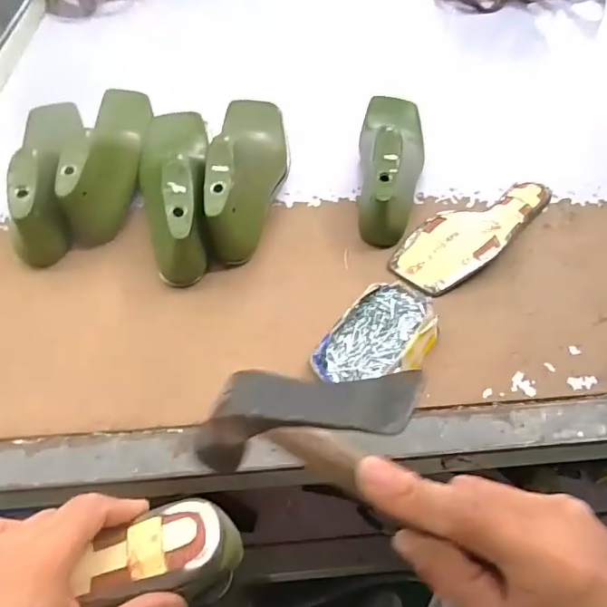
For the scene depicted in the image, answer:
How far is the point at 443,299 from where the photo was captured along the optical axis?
51.1 cm

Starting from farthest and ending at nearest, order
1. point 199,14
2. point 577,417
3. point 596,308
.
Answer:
point 199,14 → point 596,308 → point 577,417

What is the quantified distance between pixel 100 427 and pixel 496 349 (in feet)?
1.187

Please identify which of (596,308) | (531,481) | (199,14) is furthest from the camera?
(199,14)

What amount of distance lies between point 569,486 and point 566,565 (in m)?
0.714

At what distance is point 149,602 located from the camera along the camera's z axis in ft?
0.965

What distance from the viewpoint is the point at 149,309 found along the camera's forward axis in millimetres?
527

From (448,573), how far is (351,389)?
0.232 m

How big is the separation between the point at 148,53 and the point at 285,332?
69.0 cm

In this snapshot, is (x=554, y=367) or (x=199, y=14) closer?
(x=554, y=367)

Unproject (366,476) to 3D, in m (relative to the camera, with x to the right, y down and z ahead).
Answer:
(0.025, 0.069, 0.205)

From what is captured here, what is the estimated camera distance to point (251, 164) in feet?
1.759

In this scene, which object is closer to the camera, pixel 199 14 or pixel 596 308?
pixel 596 308

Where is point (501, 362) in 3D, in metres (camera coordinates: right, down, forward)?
(0.180, 0.054, 0.464)

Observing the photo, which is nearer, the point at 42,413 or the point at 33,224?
the point at 42,413

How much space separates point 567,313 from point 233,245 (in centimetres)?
34.0

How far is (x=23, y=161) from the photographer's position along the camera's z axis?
529mm

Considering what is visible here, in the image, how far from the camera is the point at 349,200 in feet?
2.022

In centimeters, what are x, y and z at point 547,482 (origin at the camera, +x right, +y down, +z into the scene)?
(35.3, 25.9, 73.7)

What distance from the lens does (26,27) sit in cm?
90.6

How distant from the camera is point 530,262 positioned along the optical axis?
1.800 feet

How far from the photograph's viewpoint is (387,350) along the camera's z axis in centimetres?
46.5

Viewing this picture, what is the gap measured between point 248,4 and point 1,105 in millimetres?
544
